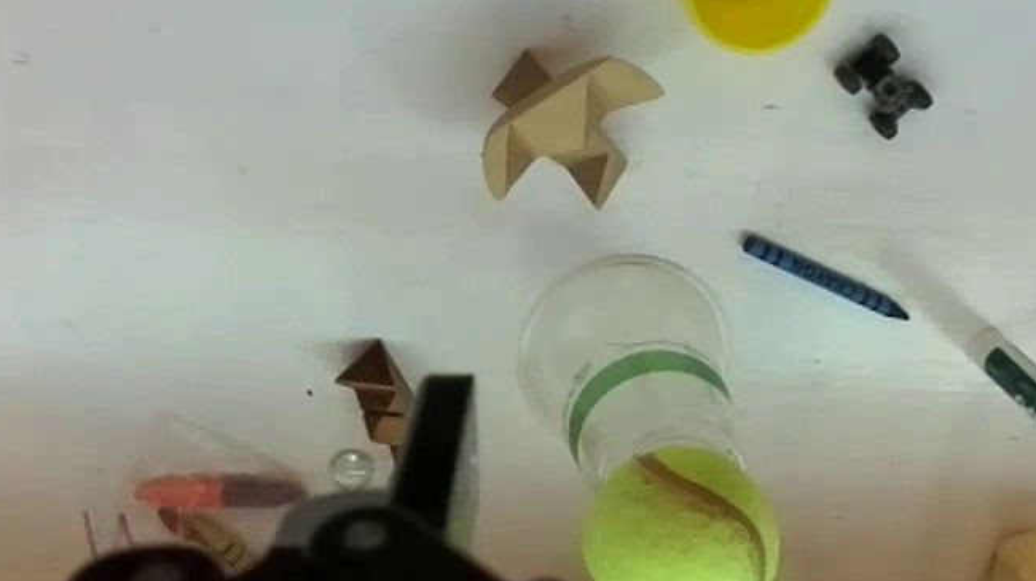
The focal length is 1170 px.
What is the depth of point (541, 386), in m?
0.504
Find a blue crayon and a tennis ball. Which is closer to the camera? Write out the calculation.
Blue crayon: at (764, 249), depth ≈ 49.6 cm
Tennis ball: at (678, 524), depth ≈ 36.0 cm
Comparison: 36.0 < 49.6
Closer to the camera: tennis ball
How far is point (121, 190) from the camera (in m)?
0.457
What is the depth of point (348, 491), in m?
0.514
